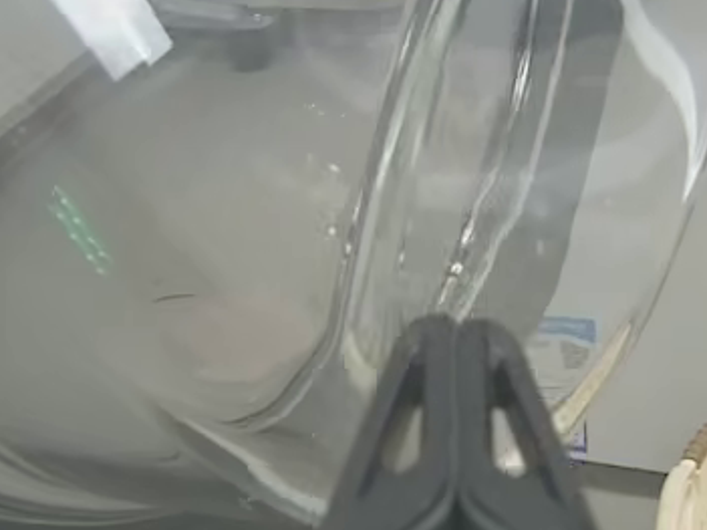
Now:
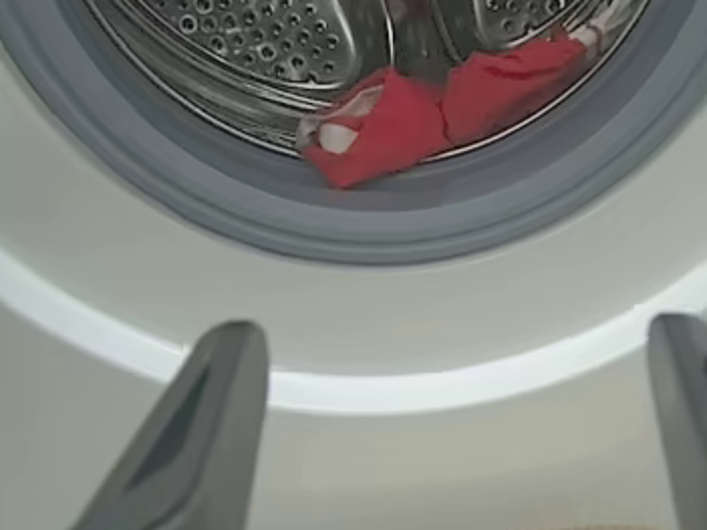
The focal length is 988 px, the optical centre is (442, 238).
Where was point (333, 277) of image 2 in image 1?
out of view
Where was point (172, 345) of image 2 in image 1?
out of view
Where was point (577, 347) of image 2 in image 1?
out of view
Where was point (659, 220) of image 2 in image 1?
out of view
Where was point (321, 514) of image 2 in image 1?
out of view
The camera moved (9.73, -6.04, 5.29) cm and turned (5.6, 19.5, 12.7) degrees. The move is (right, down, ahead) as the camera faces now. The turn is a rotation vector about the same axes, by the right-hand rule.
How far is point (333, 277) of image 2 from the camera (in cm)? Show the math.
In image 1: out of view, so can't triangulate
Depth by eye ≈ 43.6 cm
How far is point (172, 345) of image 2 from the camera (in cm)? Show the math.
In image 1: out of view, so can't triangulate
Depth by eye ≈ 43.8 cm
